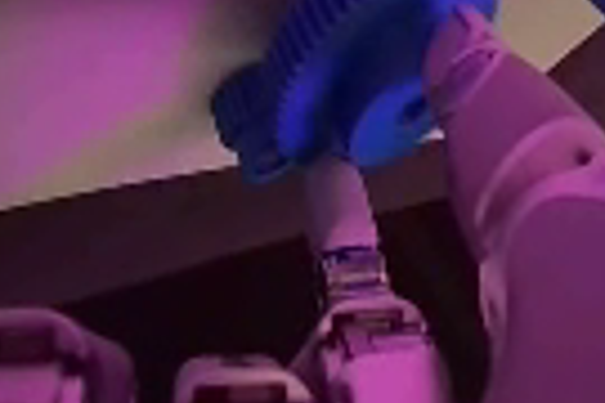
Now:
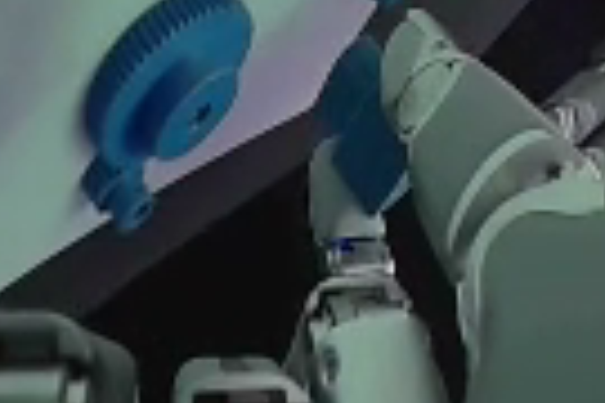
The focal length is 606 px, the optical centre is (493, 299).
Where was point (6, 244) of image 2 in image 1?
[96, 134]
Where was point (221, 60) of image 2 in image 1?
[438, 0]
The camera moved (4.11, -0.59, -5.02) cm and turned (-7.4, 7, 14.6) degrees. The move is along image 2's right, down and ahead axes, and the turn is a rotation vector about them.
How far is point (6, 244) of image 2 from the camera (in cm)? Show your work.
In image 1: (96, 134)
Lens distortion: too large to triangulate
Estimated depth ≈ 16.4 cm
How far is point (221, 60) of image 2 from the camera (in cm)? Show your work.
In image 1: (438, 0)
Lens distortion: too large to triangulate
Estimated depth ≈ 17.6 cm
